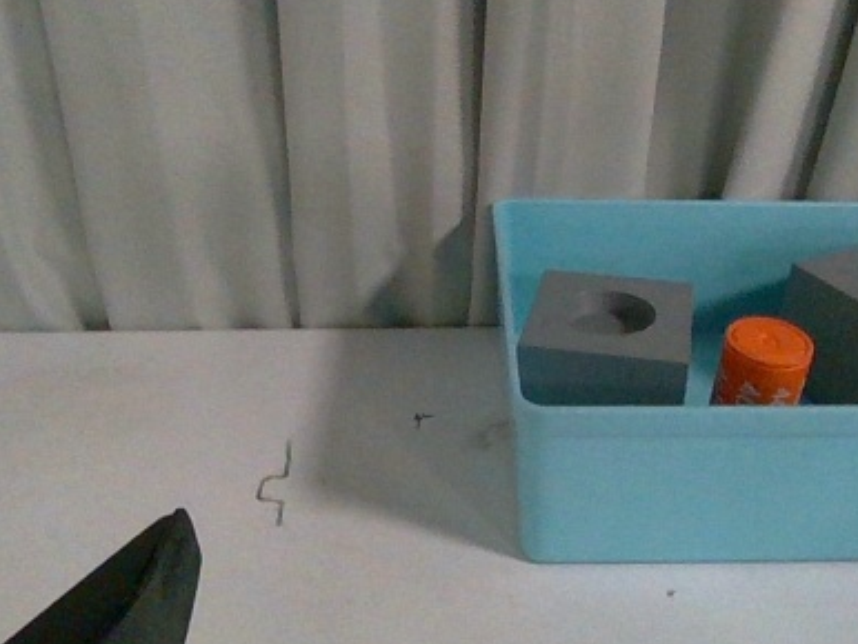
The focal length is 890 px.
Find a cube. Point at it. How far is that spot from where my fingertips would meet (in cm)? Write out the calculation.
Where the fingertips would meet: at (537, 524), depth ≈ 10.2 cm
Cube: at (605, 340), depth ≈ 45.6 cm
Ahead = object depth - fingertip depth = 45.6 - 10.2 = 35.4 cm
Right of the fingertips ≈ 6.6 cm
Down from the fingertips ≈ -2.0 cm
Distance = √(ahead² + right² + down²) = √(35.4² + 6.6² + (-2.0)²) = 36.1 cm
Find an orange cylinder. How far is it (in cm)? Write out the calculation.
Position in the image: (763, 369)
Opposite edges: (721, 360), (810, 360)
Size in the image = 810 - 721 = 89 px
Real size ≈ 4.5 cm
Depth = focal length · real size / size in the image = 890 · 4.5 / 89 = 45.0 cm
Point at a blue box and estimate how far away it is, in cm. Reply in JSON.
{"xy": [625, 502], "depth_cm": 41.6}
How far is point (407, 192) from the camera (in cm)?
58.1
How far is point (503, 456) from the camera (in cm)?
51.8
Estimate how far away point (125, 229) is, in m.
0.58
